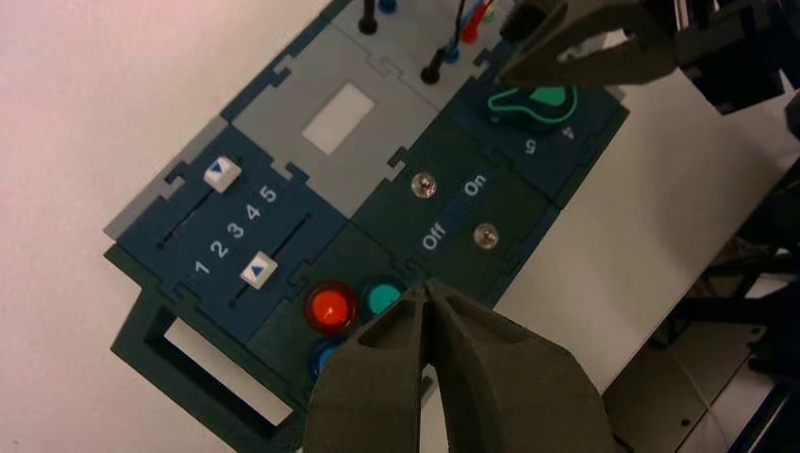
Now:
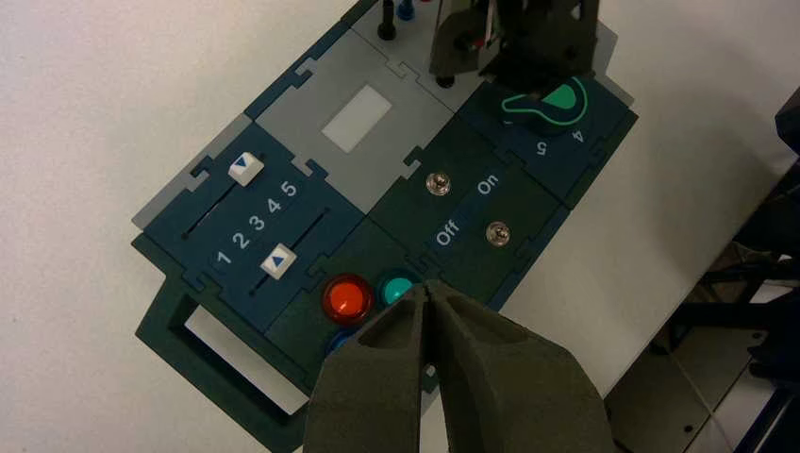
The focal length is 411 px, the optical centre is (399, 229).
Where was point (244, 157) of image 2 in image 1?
[220, 162]
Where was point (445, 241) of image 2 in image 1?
[432, 245]
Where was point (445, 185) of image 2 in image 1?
[431, 187]
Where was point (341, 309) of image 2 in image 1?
[324, 317]
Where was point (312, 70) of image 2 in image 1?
[291, 68]
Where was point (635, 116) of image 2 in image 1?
[626, 111]
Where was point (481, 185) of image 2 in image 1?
[468, 186]
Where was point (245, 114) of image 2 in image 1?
[221, 116]
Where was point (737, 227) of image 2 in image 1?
[733, 223]
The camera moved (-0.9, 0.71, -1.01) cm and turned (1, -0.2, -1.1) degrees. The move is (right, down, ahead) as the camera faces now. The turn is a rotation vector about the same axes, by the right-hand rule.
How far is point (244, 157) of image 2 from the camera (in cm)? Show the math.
Match in image 1: (220, 162)
Lens distortion: small
Without the rotation = (220, 162) rotated by (-1, 0.2, 1.1) degrees = (223, 166)
Disparity in x = 223 − 244 = -21 px
Pixels from centre = 223 − 399 = -176 px
Depth = (focal length × move right − pixels from centre × move ahead) ÷ disparity = (411 × (-0.9) − (-176) × (-1.01)) ÷ (-21) = (-369.9 − 177.76) ÷ (-21) = -547.66 ÷ (-21) = 26.1 cm
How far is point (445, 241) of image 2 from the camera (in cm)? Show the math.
Match in image 1: (432, 245)
Lens distortion: small
Without the rotation = (432, 245) rotated by (-1, 0.2, 1.1) degrees = (433, 253)
Disparity in x = 433 − 445 = -12 px
Pixels from centre = 433 − 399 = 34 px
Depth = (focal length × move right − pixels from centre × move ahead) ÷ disparity = (411 × (-0.9) − 34 × (-1.01)) ÷ (-12) = (-369.9 − (-34.34)) ÷ (-12) = -335.56 ÷ (-12) = 28.0 cm
